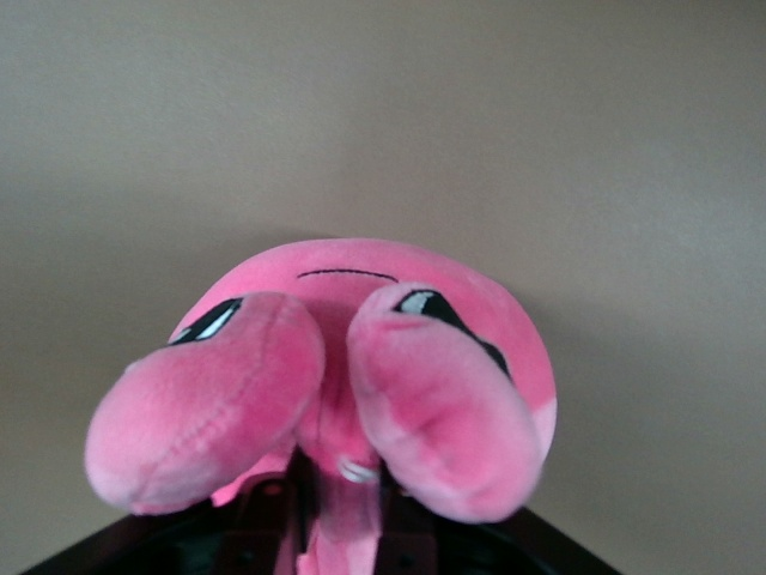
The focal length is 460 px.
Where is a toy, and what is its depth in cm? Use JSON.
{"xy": [365, 353], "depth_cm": 11.1}
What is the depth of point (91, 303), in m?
0.276
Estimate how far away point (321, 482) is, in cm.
13.8
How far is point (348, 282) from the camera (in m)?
0.175
